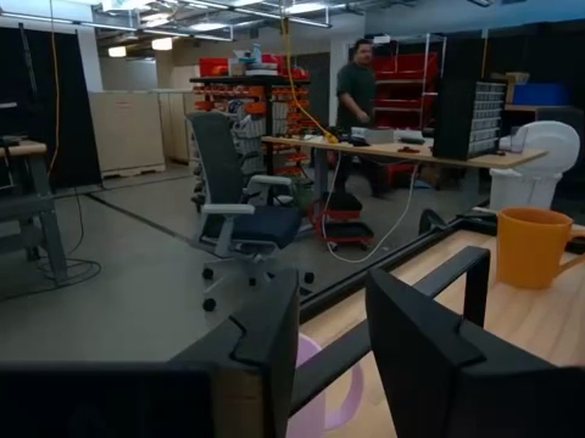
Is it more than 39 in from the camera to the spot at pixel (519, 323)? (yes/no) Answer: no
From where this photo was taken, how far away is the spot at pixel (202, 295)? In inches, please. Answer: approximately 85.9 in
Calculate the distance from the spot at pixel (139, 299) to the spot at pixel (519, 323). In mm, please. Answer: approximately 2057 mm
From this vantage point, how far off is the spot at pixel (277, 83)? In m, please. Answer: approximately 2.934 m
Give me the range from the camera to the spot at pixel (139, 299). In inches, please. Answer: approximately 84.6 in
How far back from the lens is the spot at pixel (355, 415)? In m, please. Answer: approximately 0.310 m
